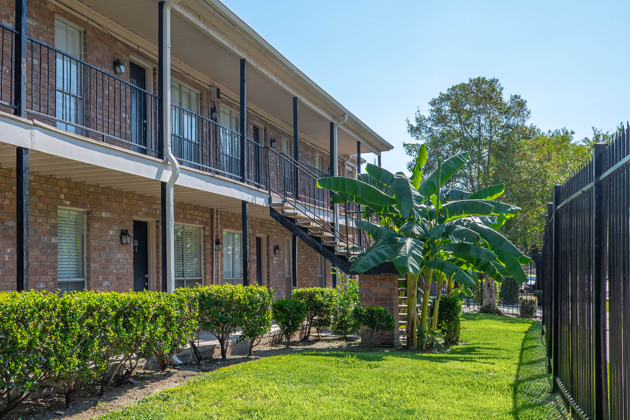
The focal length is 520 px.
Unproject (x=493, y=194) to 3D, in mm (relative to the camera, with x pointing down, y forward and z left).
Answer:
(-307, 10188, -3474)

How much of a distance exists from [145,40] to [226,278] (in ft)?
21.3

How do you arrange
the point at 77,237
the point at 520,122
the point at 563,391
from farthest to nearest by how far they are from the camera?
the point at 520,122, the point at 77,237, the point at 563,391

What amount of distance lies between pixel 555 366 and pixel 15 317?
587cm

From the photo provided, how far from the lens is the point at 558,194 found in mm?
5926

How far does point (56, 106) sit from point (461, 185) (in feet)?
54.3

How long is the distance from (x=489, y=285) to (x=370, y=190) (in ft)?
38.6

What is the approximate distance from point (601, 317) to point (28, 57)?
880 cm

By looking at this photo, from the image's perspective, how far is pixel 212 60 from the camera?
11.2 metres

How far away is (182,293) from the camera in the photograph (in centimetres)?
763

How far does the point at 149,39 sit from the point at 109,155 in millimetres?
3964

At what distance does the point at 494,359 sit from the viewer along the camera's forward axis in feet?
27.2

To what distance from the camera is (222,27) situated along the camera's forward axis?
31.6ft

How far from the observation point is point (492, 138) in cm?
2030

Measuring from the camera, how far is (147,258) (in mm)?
11125

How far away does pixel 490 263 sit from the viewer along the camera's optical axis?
926 cm

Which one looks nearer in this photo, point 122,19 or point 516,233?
point 122,19

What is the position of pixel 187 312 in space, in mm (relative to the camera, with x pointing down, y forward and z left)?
(1509, 7668, 1871)

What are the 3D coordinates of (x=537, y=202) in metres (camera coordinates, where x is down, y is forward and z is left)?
(-0.26, 19.09, -8.12)

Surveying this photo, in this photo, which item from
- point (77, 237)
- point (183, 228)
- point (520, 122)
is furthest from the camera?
point (520, 122)

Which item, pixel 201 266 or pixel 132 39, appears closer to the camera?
pixel 132 39

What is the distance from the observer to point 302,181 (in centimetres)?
1543

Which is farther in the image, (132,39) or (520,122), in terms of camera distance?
(520,122)
